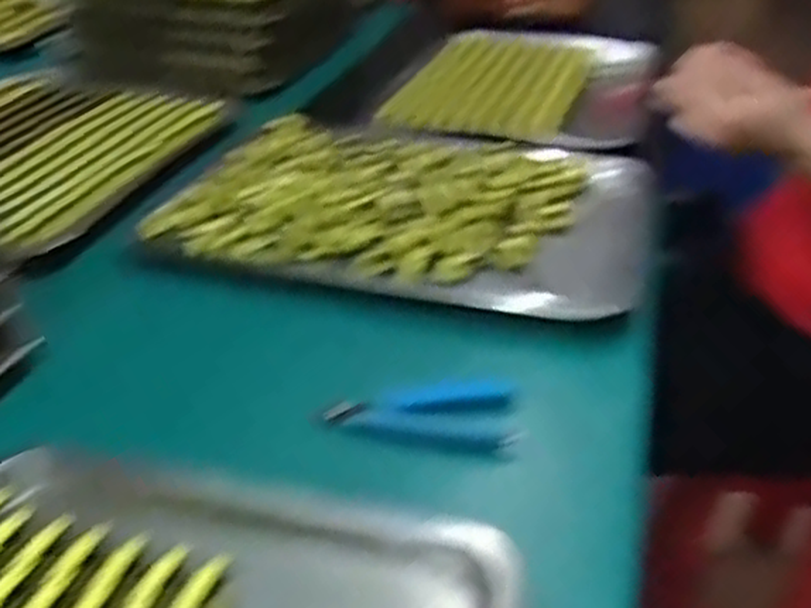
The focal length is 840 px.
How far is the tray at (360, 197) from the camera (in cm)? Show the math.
Edges: (146, 217), (644, 283)
Real size ≈ 42.9 cm
Size in pixels = sqrt((644 - 146)^2 + (283 - 217)^2) = 502 px
Depth = focal length * real size / size in pixels = 840 * 42.9 / 502 = 71.8 cm
